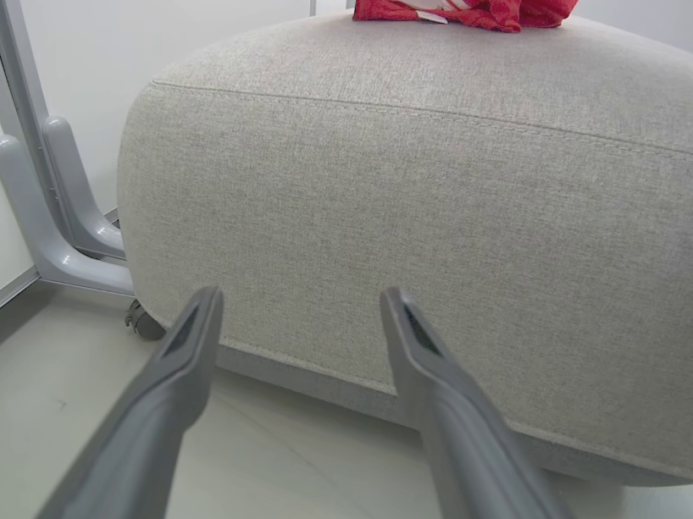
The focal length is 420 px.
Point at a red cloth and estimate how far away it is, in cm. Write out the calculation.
Location: (496, 4)
Edge pixels: (356, 5), (573, 5)
Size in the image = 573 − 356 = 217 px
Real size ≈ 17.1 cm
Distance = focal length × real size / size in the image = 420 × 17.1 / 217 = 33.1 cm
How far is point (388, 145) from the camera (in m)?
0.25
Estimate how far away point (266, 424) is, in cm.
45.2
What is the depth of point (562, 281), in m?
0.24
